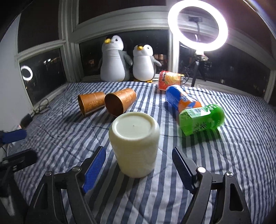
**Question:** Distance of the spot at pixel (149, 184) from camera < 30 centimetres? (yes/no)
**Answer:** Yes.

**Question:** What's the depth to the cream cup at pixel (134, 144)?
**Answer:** 11.8 centimetres.

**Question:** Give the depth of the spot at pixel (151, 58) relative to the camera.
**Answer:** 47.1 centimetres.

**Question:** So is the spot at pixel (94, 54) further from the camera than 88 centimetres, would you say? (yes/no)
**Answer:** No.

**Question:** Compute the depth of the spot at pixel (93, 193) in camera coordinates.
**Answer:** 13.8 centimetres.

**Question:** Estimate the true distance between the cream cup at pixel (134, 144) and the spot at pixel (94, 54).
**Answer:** 75.7 centimetres.

